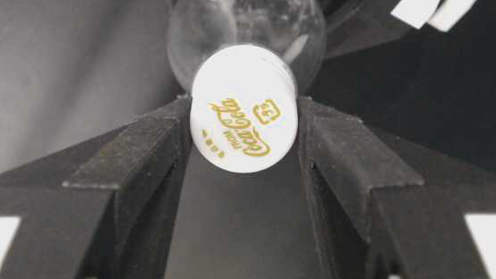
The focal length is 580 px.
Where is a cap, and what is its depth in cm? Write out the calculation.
Pixel: (244, 110)
Edge pixels: (243, 44), (243, 173)
Span in pixels = 173 - 44 = 129 px
True span ≈ 3.6 cm
Distance = focal length × true span / span in pixels = 580 × 3.6 / 129 = 16.2 cm
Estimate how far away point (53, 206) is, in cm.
8.3
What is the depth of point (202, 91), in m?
0.15
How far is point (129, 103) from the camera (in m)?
0.35
